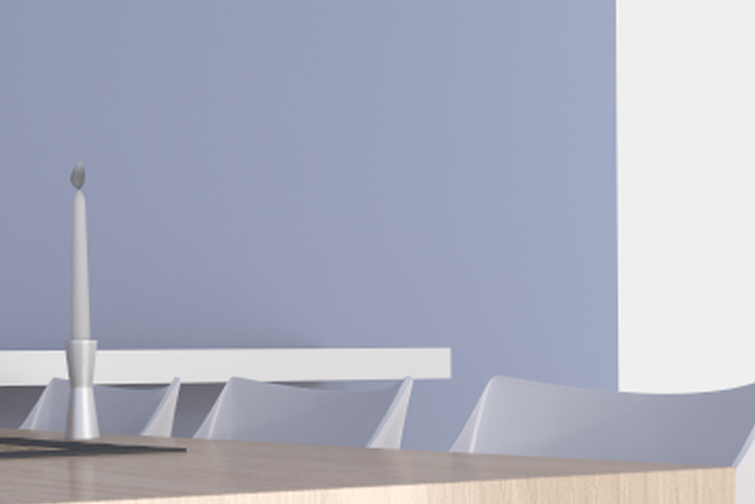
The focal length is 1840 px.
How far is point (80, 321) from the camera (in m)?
2.276
